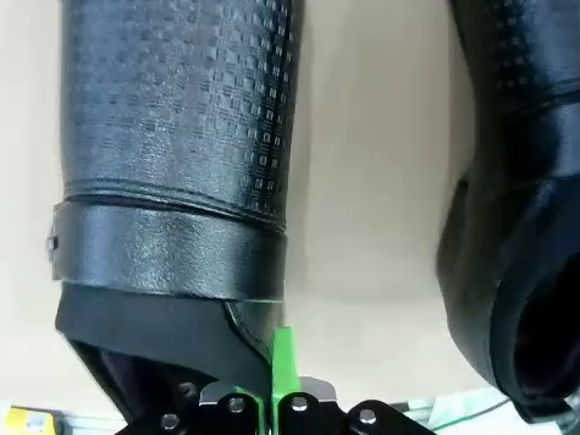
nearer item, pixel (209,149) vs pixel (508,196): Pixel (209,149).
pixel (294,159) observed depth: 7.7 inches.
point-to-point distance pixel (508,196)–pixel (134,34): 4.8 inches.
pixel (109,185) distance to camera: 4.1 inches.
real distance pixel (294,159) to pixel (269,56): 3.0 inches.
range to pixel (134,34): 4.3 inches.
